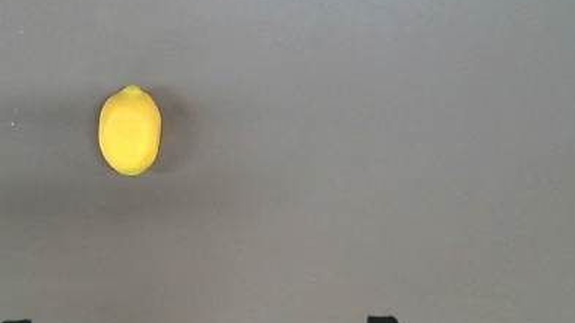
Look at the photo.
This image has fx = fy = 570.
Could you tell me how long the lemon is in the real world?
9.0 cm.
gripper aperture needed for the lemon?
6.1 cm.
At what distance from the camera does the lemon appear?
55.6 cm.
